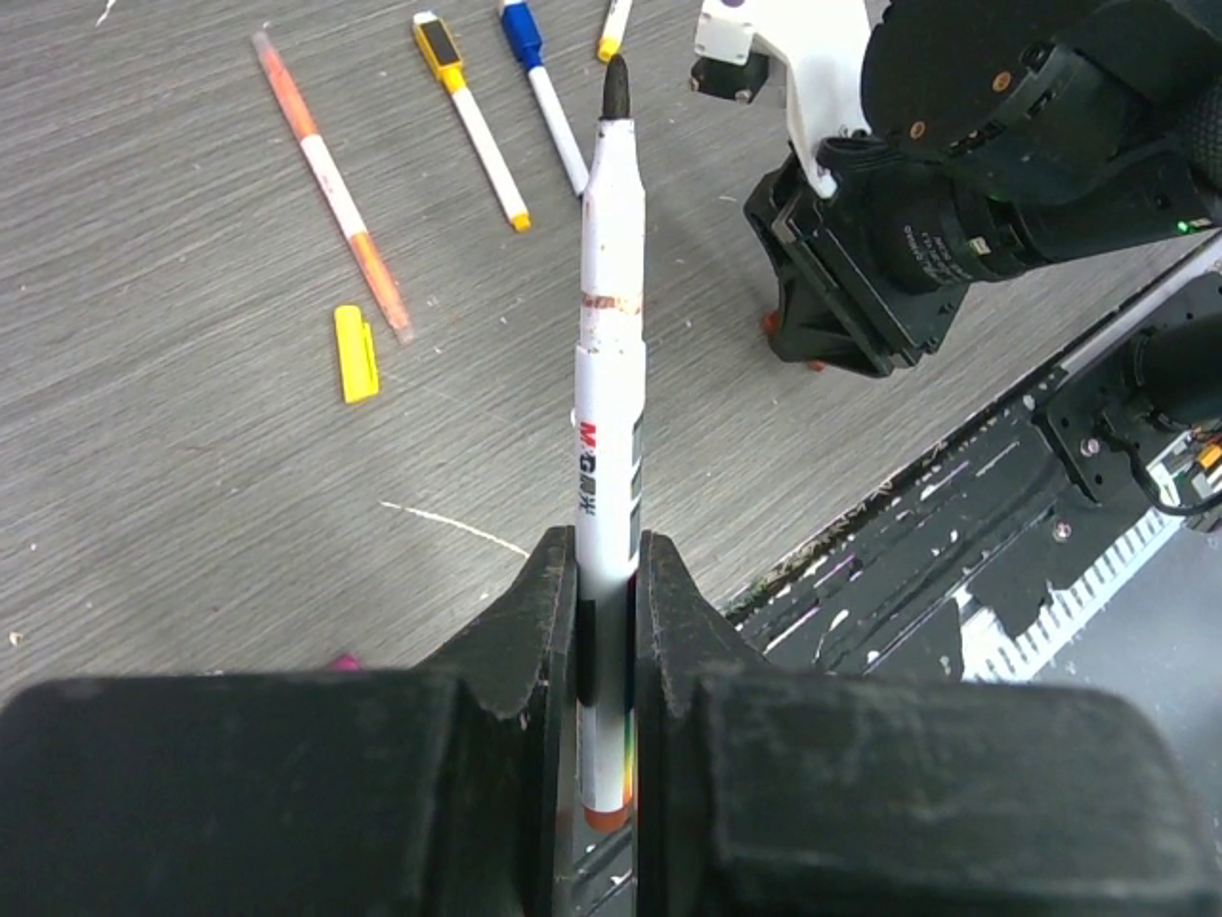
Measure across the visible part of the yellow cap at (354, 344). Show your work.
True size ≈ 4.1 cm
Endpoints: (350, 307), (362, 400)
Size in the image = √((362 - 350)² + (400 - 307)²) = 94 px
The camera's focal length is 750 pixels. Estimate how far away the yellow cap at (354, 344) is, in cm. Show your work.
Distance from the camera = focal length × true size / size in the image = 750 × 4.1 / 94 = 32.7 cm
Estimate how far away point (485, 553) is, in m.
0.335
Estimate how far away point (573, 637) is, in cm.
11.9
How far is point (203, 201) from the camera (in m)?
0.320
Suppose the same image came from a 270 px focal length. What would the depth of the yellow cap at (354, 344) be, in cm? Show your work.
Distance from the camera = focal length × true size / size in the image = 270 × 4.1 / 94 = 11.8 cm
